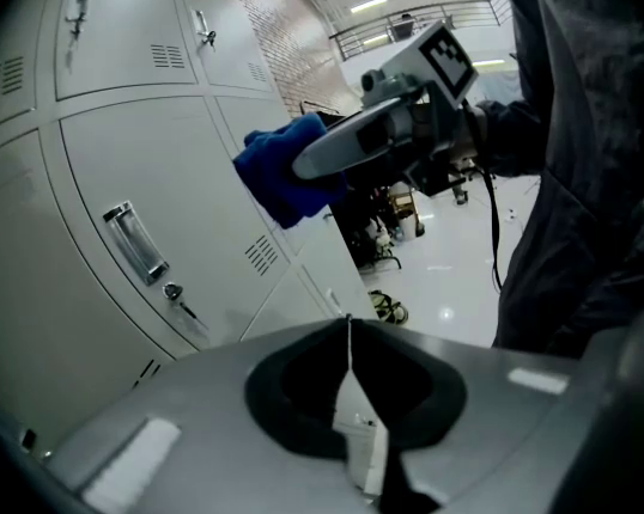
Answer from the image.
What's the 3D distance point (182,280) to point (261,138) in cm?

21.4 centimeters

How far off is point (261,138) from whoever took this picture in cm?

10.8 centimeters

point (182,280) further than 42 centimeters from cam

No

What distance separates point (333,135) from the camera in cm?

10.4 centimeters

Distance of point (394,301) from the lens in cm?

111.7 centimeters

